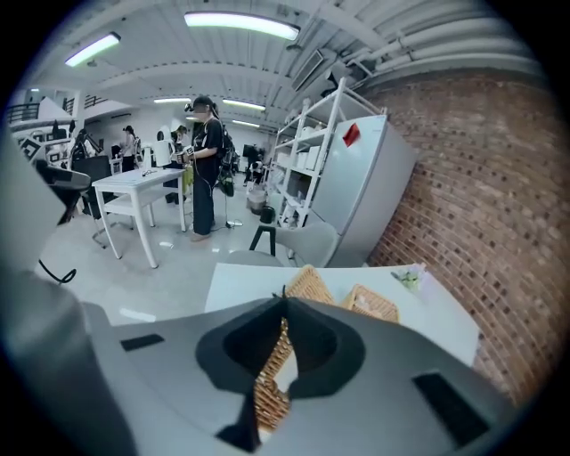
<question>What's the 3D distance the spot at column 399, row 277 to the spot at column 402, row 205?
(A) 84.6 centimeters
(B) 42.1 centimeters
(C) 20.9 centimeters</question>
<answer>(A) 84.6 centimeters</answer>
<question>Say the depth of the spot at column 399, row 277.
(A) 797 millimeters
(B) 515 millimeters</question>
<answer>(B) 515 millimeters</answer>
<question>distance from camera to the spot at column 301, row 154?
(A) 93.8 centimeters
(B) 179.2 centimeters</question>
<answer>(B) 179.2 centimeters</answer>
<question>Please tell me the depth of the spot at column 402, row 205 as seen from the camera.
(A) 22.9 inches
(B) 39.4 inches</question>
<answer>(B) 39.4 inches</answer>
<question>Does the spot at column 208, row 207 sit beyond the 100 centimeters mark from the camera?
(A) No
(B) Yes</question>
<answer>(B) Yes</answer>
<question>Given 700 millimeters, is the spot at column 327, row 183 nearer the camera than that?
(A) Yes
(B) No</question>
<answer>(B) No</answer>
